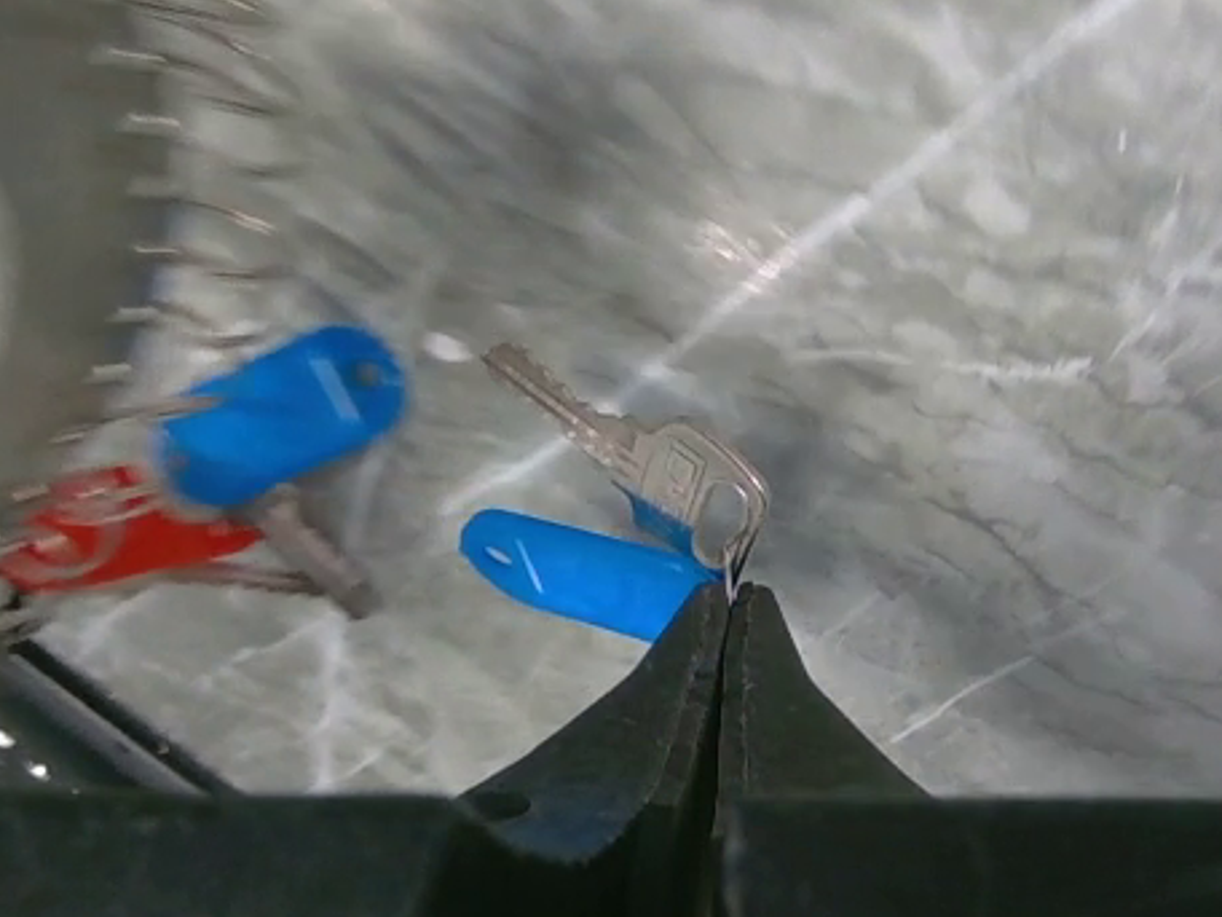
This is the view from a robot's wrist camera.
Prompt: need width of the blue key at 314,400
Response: 2.1 cm.

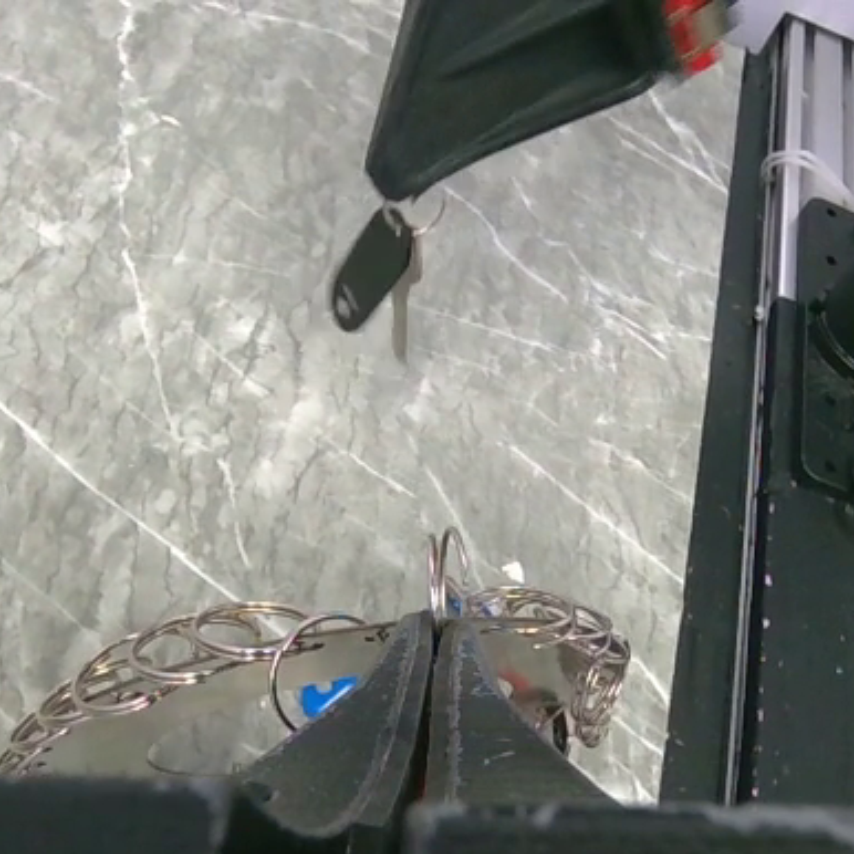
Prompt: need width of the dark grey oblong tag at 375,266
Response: 1.7 cm.

